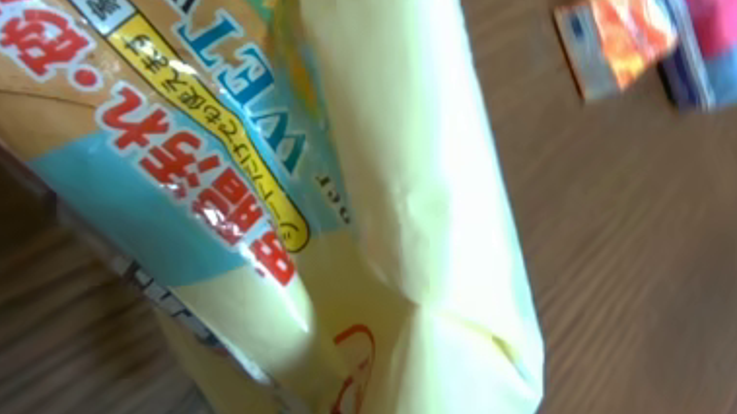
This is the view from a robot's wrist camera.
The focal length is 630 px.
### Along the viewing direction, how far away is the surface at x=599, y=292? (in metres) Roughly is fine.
0.37 metres

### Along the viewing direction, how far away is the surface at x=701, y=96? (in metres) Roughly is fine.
0.41 metres

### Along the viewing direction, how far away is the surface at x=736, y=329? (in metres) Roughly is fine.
0.48 metres

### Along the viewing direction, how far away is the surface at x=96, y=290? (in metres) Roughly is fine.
0.20 metres

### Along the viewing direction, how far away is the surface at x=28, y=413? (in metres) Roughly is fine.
0.19 metres

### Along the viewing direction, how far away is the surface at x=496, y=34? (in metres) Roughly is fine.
0.32 metres

